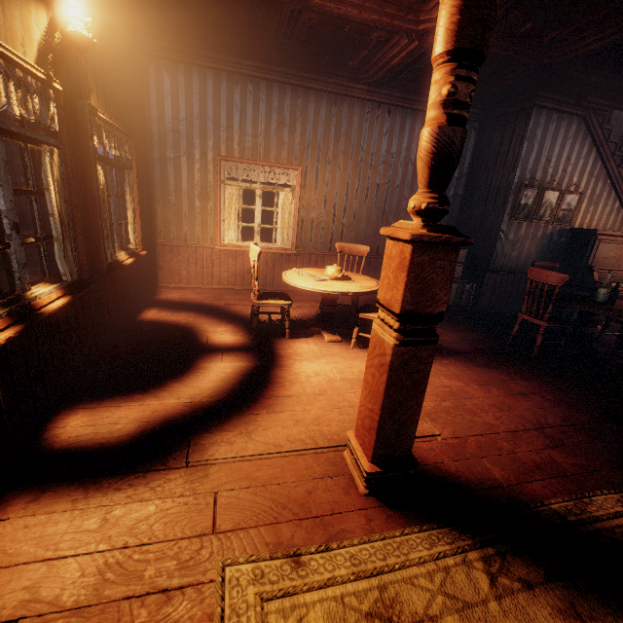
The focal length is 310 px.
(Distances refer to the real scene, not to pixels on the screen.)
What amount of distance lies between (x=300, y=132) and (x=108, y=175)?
351 cm

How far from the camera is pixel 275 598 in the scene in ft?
4.64

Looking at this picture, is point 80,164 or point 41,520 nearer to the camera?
point 41,520

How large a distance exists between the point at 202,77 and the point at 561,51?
5.21 meters

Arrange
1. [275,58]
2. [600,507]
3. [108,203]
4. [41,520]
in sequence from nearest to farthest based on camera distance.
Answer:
1. [41,520]
2. [600,507]
3. [108,203]
4. [275,58]

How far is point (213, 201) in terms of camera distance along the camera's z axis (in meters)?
5.85

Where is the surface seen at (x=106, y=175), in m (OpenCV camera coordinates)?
(-2.44, -1.62, 3.71)

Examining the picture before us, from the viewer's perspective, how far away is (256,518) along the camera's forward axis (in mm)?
1790

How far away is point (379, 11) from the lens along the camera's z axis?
361 centimetres

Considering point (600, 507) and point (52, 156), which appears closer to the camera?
point (600, 507)

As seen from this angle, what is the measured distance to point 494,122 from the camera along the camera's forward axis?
20.4 ft

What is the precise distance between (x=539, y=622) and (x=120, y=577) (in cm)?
193

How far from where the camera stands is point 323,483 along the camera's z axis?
206 centimetres

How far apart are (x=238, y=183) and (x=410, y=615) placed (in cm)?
606

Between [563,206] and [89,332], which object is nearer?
[89,332]

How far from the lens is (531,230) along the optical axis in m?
6.23

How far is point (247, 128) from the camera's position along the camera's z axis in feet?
18.4

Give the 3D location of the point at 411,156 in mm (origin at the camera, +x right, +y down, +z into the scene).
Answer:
(2070, -3220, 6461)

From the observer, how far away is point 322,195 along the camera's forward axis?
6289mm

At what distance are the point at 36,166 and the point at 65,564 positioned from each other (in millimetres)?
2788

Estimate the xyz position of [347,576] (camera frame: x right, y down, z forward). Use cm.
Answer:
(17, 130, 152)

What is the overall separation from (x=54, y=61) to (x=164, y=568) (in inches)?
144

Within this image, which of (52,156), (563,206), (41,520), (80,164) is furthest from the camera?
(563,206)
